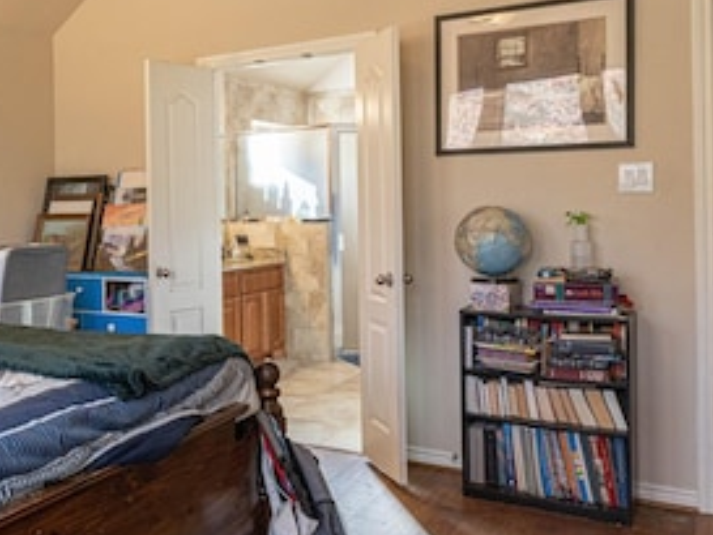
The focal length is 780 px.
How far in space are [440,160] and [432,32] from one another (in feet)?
2.03

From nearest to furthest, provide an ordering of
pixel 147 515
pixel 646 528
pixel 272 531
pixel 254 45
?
pixel 147 515
pixel 272 531
pixel 646 528
pixel 254 45

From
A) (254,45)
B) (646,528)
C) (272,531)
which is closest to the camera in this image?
(272,531)

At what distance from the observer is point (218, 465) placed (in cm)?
229

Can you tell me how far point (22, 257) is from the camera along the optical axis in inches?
136

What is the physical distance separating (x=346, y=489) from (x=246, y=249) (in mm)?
3084

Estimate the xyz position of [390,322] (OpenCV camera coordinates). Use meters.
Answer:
(0.13, 0.25, 3.80)

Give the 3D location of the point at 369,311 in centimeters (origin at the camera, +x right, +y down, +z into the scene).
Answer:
(3, 21, 400)

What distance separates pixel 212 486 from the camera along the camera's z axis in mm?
2269

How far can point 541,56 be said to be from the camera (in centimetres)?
377

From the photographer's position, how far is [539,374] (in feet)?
12.0

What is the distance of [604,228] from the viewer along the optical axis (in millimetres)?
3773

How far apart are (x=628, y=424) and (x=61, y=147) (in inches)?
138

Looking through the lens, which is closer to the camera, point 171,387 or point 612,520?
point 171,387

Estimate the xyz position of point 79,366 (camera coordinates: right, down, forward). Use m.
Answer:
(-0.75, 0.27, 2.04)

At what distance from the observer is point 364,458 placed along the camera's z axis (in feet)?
13.7

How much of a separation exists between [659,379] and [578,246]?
25.4 inches

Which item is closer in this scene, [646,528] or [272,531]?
[272,531]

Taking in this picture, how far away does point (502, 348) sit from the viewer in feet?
12.1

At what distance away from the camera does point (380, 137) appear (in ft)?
12.4

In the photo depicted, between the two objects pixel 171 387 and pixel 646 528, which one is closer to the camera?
pixel 171 387

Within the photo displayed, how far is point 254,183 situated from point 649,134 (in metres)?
3.78

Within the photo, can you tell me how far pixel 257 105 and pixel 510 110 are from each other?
327 centimetres
